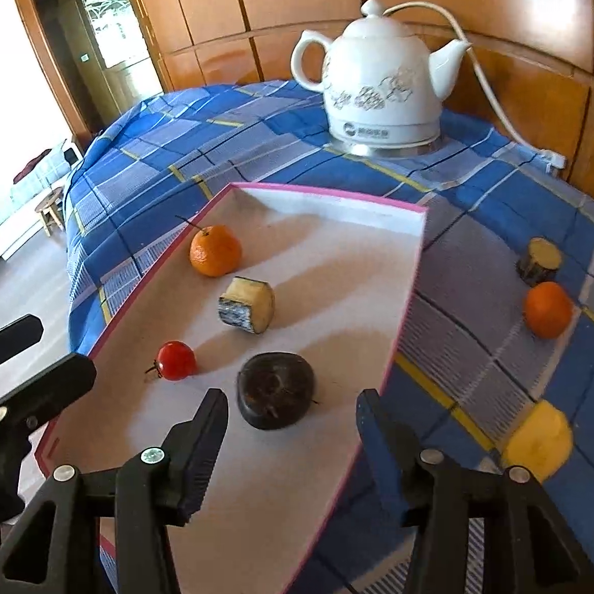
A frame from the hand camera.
**Question:** From the viewpoint of someone standing in front of the camera but facing toward the lens, on which side, left or right, does the dark fruit at (276, 382) sit relative to the white kettle?
1. right 2. left
**Answer:** 1

**Question:** To slide the small red tomato at (175, 364) toward the centre of the photo, which side of it should you push on, right or left?
1. left 2. right
**Answer:** 1

**Question:** If you index the photo as a matrix with rows counted from the top, does the white kettle sit in an earlier row than the small red tomato at (175, 364)?
1. yes 2. no
**Answer:** 1

**Question:** Which way should the camera pan to bring the small red tomato at (175, 364) to the centre of the view, right or left?
1. right 2. left
**Answer:** 2

**Question:** Which side of the dark fruit at (276, 382) needs a block so the white kettle can't slide sideways into it, right or left, from the camera's view?
1. right 2. left
**Answer:** 1

